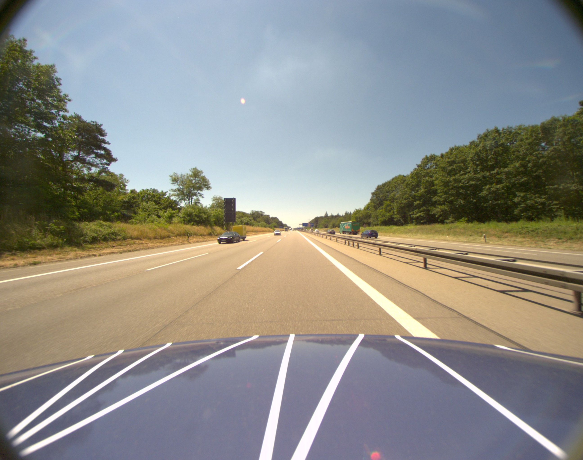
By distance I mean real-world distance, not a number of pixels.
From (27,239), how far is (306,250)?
17.3m

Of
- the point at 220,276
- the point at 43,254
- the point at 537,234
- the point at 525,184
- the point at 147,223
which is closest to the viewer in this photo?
the point at 220,276

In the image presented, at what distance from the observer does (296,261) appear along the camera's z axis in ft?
33.7

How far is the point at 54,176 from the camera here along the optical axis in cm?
1930

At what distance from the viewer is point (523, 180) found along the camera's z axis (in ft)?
107

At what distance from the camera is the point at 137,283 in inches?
265

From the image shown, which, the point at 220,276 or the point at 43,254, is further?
the point at 43,254

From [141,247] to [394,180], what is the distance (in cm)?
7633

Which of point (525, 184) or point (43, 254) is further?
point (525, 184)

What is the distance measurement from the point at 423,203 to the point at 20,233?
247 ft

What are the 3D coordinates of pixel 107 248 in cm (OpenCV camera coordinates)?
(-1448, 126, 1600)

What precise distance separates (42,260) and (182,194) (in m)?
44.7

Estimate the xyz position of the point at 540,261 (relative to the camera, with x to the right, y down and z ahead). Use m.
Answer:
(12.70, 1.50, 10.51)

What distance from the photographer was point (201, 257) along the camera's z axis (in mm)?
12980

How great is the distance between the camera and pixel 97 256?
552 inches

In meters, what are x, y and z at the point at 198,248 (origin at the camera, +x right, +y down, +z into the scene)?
(-9.29, 1.56, 20.21)

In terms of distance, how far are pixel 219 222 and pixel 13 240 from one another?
135 ft

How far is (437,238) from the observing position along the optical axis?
33597 millimetres

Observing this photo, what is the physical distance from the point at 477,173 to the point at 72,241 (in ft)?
201

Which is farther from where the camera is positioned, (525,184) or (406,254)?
(525,184)

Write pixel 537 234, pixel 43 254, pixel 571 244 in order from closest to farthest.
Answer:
pixel 43 254 → pixel 571 244 → pixel 537 234

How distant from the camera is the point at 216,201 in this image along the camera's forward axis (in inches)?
2427

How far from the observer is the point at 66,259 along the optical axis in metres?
12.4
